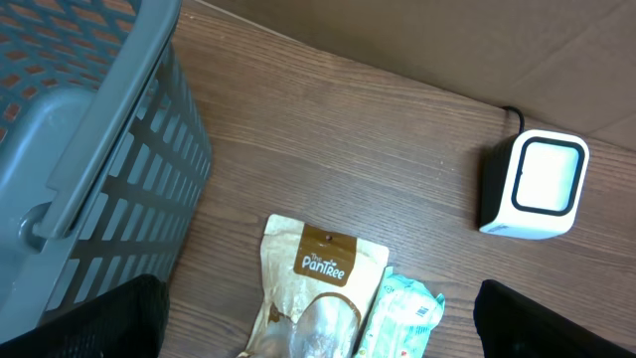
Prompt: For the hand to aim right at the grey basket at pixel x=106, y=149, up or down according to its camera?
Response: Camera frame says up.

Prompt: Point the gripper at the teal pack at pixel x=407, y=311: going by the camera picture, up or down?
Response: Shift down.

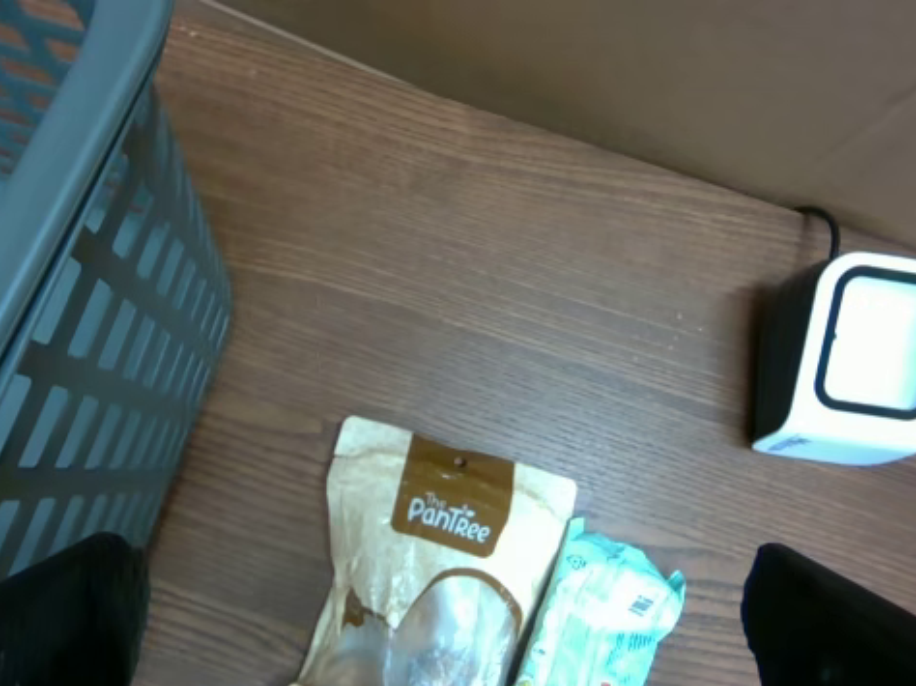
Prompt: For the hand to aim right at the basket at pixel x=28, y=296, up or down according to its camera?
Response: Camera frame says up.

